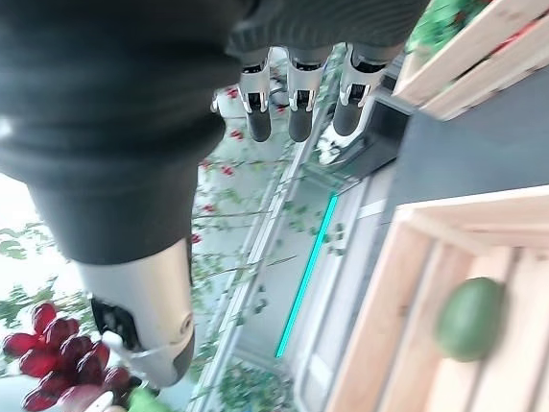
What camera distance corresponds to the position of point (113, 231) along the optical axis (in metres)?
0.069

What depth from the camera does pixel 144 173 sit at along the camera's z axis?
0.061 metres

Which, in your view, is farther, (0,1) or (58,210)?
(58,210)

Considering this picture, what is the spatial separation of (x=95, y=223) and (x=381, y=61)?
0.127 metres

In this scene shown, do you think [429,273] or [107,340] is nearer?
[107,340]

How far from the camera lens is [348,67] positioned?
15.5 cm

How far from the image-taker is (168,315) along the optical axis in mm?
96

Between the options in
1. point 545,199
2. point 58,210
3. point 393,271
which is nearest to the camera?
point 58,210

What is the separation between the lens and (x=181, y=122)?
6.3cm

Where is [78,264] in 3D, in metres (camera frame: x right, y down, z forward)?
(-0.052, 0.016, 0.078)

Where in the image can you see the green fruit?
[467, 320]

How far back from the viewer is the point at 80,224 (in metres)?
0.066

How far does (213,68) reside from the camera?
61 mm

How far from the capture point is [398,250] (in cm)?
45.8

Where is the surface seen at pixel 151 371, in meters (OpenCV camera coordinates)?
(-0.046, 0.061, 0.110)

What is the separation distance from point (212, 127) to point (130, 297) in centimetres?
5.3

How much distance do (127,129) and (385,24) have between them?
78 millimetres

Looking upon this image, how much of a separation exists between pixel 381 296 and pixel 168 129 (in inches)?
17.85
